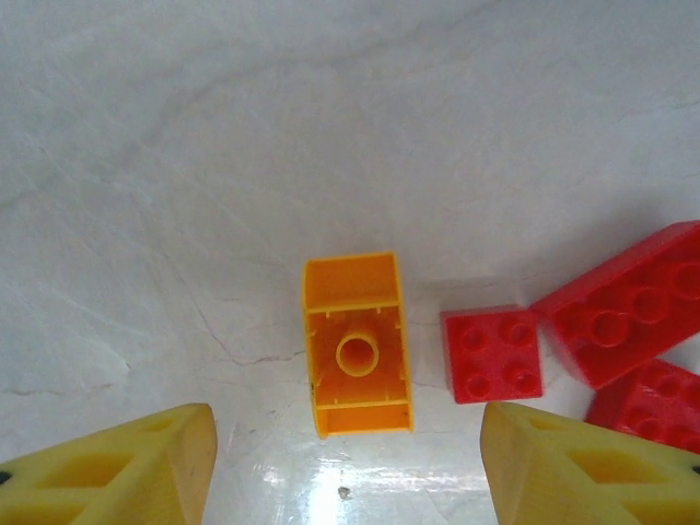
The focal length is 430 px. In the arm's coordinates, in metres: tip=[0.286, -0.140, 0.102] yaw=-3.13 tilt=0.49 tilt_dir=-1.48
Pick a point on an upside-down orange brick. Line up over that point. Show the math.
Upside-down orange brick: pixel (358, 345)
Where the gripper would land: (352, 379)
Gap right in the image ≈ 0.002 m
Gap up in the image ≈ 0.010 m
Image right, in the arm's axes = (cos(yaw), sin(yaw)) = (cos(-3.13), sin(-3.13)) = (-1.000, -0.012)
Image up, in the arm's axes = (-sin(yaw), cos(yaw)) = (0.012, -1.000)
Move = gap right × image right + gap up × image up = 0.002 × (-1.000, -0.012) + 0.010 × (0.012, -1.000) = (-0.002, -0.010) m
Target = tip + move = (0.286, -0.140) + (-0.002, -0.010) = (0.284, -0.150) m
Distance to move = √((-0.002)² + (-0.010)²) = 0.010 m
Lined up before the move (within 0.02 m)? 0.010 < 0.02, so yes
